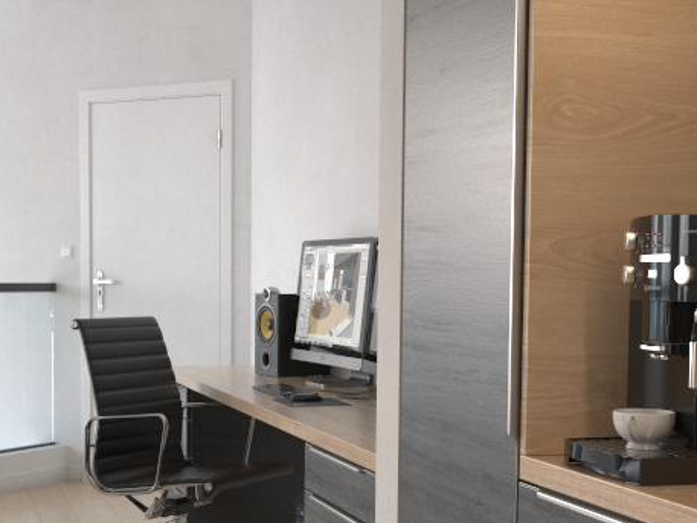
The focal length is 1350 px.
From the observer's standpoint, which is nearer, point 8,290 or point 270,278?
point 270,278

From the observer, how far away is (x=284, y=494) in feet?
17.7

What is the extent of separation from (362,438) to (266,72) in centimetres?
355

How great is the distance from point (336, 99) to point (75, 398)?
279 cm

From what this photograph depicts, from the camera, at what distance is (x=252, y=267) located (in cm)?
683

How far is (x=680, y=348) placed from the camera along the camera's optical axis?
2066 mm

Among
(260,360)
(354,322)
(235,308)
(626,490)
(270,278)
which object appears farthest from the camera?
(235,308)

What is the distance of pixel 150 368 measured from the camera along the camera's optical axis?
494 centimetres

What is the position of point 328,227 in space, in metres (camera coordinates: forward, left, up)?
(5.53, 0.08, 0.13)

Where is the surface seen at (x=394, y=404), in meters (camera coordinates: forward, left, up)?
(2.89, -0.10, -0.31)

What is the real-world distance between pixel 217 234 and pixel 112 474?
8.11 ft

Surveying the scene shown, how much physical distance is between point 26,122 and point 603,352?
18.9 ft

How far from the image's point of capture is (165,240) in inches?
280

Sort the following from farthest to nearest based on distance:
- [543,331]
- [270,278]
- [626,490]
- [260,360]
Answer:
[270,278], [260,360], [543,331], [626,490]

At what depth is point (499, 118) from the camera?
94.3 inches

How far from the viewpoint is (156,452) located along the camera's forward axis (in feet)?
16.1

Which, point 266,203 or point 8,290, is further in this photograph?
point 8,290

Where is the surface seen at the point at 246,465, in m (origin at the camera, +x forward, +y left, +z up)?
(4.74, 0.36, -0.72)

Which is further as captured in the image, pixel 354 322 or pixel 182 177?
pixel 182 177

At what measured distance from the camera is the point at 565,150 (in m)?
2.29

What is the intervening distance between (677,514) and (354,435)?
64.7 inches

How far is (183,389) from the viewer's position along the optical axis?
535 centimetres

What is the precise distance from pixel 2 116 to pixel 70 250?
2.94 ft
